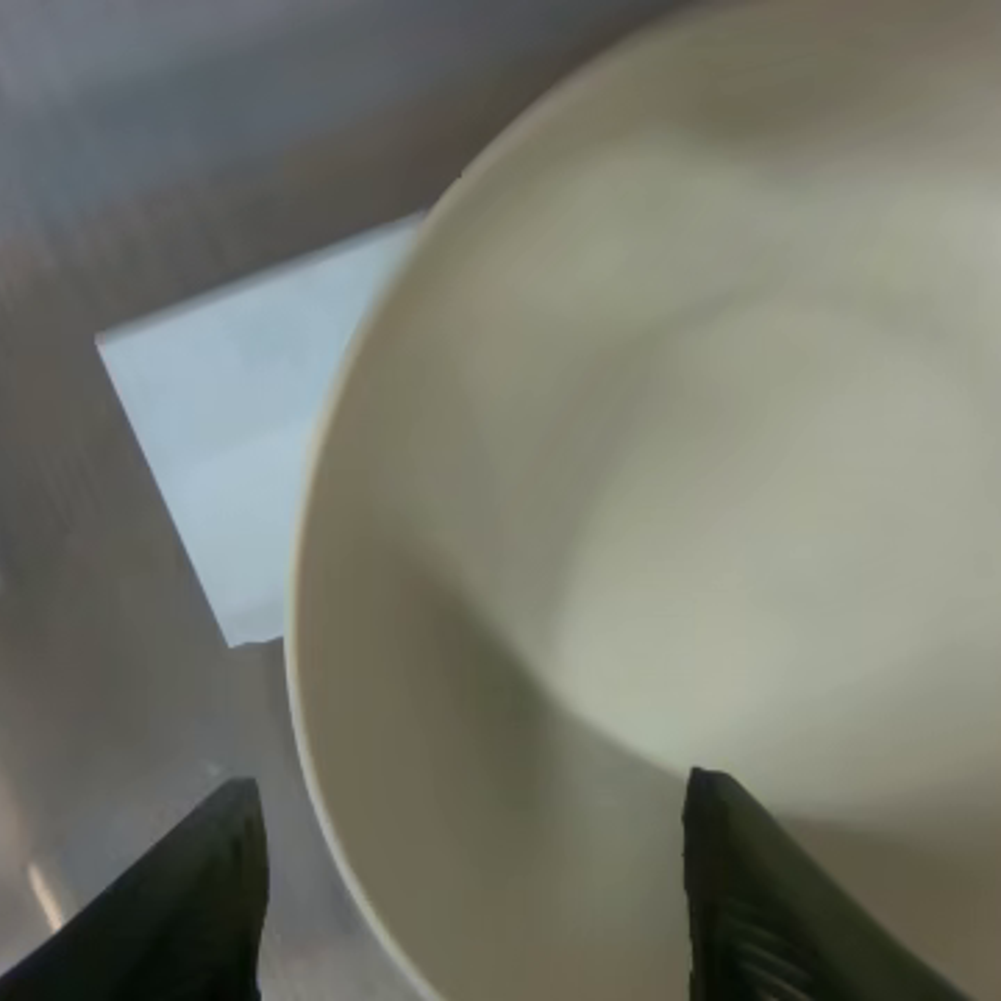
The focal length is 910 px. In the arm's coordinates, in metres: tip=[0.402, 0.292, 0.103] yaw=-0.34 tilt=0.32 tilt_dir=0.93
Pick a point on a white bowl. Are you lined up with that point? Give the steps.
White bowl: at (829, 499)
Where the gripper would land: (408, 595)
Gap right in the picture: about 0.093 m
Gap up in the picture: about 0.022 m
Picture right, in the arm's axes = (cos(yaw), sin(yaw)) = (cos(-0.34), sin(-0.34)) = (0.943, -0.333)
Picture up, in the arm's axes = (-sin(yaw), cos(yaw)) = (0.333, 0.943)
Move = gap right * picture right + gap up * picture up = 0.093 * (0.943, -0.333) + 0.022 * (0.333, 0.943) = (0.095, -0.010) m
New position = tip + move = (0.402, 0.292) + (0.095, -0.010) = (0.497, 0.282) m
Length of the move = sqrt(0.095^2 + (-0.010)^2) = 0.096 m
Lined up (within 0.02 m)? 0.096 >= 0.02, so no
